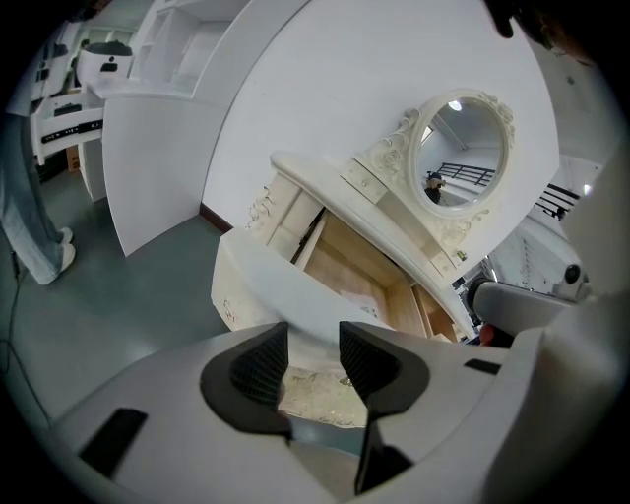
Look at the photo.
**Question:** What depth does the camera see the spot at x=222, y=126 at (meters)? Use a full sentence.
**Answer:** The range from the camera to the spot at x=222, y=126 is 0.59m.

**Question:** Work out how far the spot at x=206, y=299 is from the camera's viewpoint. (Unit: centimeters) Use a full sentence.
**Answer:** The spot at x=206, y=299 is at a depth of 64cm.

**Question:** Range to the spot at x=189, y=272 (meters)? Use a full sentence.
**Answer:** From where the picture was taken, the spot at x=189, y=272 is about 0.66m away.

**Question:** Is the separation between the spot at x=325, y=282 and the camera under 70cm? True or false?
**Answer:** True

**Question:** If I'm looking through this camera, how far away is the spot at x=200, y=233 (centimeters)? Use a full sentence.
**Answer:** From the viewpoint of this photo, the spot at x=200, y=233 is 84cm away.

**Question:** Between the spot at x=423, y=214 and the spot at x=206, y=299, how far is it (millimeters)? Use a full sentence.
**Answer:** Between the spot at x=206, y=299 and the spot at x=423, y=214, the distance is 1144mm.

